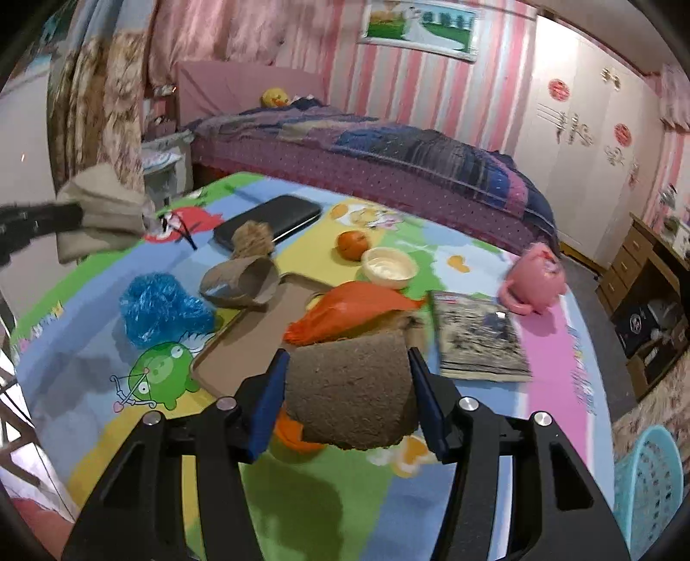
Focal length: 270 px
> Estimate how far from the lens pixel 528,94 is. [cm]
137.8
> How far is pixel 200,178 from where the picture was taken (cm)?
151.2
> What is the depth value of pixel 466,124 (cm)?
225.0
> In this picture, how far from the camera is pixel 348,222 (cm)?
38.6
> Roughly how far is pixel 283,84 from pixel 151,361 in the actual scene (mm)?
2787
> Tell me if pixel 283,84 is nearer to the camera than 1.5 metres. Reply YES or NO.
NO
